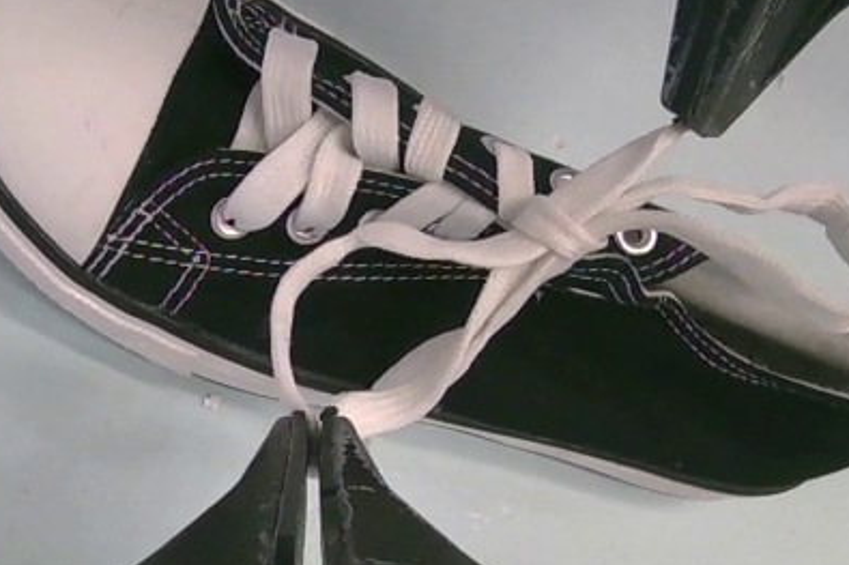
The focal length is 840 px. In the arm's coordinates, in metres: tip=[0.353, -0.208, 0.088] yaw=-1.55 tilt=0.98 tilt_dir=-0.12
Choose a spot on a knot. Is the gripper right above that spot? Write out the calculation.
Knot: at (540, 218)
Spot straight below the gripper: (258, 433)
Offset right in the image ≈ 0.046 m
Offset up in the image ≈ 0.043 m
Image right, in the arm's axes = (cos(yaw), sin(yaw)) = (cos(-1.55), sin(-1.55)) = (0.021, -1.000)
Image up, in the arm's axes = (-sin(yaw), cos(yaw)) = (1.000, 0.021)
Move = offset right * image right + offset up * image up = 0.046 * (0.021, -1.000) + 0.043 * (1.000, 0.021) = (0.044, -0.045) m
Goal = tip + move = (0.353, -0.208) + (0.044, -0.045) = (0.397, -0.253) m
Length of the move = sqrt(0.044^2 + (-0.045)^2) = 0.063 m
Lined up (within 0.02 m)? 0.063 >= 0.02, so no
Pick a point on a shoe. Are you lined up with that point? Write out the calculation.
Shoe: at (177, 153)
Spot straight below the gripper: (258, 433)
Offset right in the image ≈ -0.023 m
Offset up in the image ≈ 0.061 m
Image right, in the arm's axes = (cos(yaw), sin(yaw)) = (cos(-1.55), sin(-1.55)) = (0.021, -1.000)
Image up, in the arm's axes = (-sin(yaw), cos(yaw)) = (1.000, 0.021)
Move = offset right * image right + offset up * image up = -0.023 * (0.021, -1.000) + 0.061 * (1.000, 0.021) = (0.061, 0.024) m
Goal = tip + move = (0.353, -0.208) + (0.061, 0.024) = (0.414, -0.184) m
Length of the move = sqrt(0.061^2 + 0.024^2) = 0.066 m
Lined up (within 0.02 m)? 0.066 >= 0.02, so no
